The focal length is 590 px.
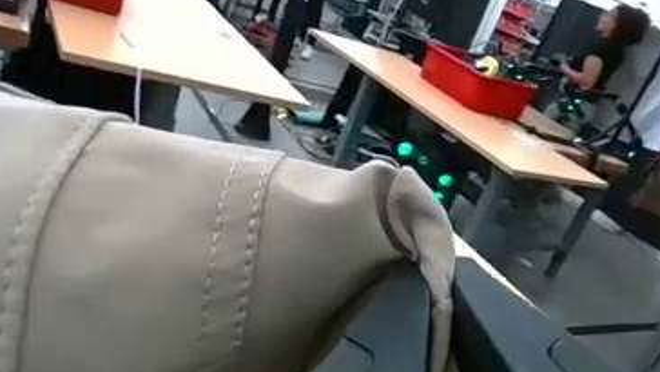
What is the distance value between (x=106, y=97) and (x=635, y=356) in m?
2.641

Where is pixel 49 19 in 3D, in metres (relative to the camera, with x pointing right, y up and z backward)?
(-0.833, 0.499, -1.822)

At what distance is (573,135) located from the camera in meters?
3.419

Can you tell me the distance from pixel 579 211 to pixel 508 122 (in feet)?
2.326

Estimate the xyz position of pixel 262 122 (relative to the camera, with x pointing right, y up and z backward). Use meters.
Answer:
(-0.440, 0.420, -3.948)

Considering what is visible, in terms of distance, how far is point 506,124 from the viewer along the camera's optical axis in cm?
322.1

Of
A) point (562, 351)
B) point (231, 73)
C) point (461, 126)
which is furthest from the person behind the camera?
point (461, 126)

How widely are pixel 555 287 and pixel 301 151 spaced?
1.763m

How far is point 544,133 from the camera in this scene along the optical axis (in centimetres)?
321.7

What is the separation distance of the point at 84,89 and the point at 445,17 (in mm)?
3119

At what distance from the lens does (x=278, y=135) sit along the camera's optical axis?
156.97 inches

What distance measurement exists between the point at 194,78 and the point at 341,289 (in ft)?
5.852

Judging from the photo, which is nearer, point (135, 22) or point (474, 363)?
point (474, 363)

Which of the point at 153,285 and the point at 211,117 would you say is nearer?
the point at 153,285

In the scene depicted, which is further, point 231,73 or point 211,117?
point 211,117

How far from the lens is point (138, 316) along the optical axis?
103 millimetres

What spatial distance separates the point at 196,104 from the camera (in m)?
3.897

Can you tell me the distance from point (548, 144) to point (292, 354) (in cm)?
326.7

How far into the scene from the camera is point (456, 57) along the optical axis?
334.9cm

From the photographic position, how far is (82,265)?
0.346 feet

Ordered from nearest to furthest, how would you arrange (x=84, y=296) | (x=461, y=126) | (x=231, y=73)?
1. (x=84, y=296)
2. (x=231, y=73)
3. (x=461, y=126)

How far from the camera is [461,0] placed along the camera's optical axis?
422.4 cm

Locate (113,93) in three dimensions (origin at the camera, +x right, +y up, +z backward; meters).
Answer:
(-0.642, 0.275, -1.804)
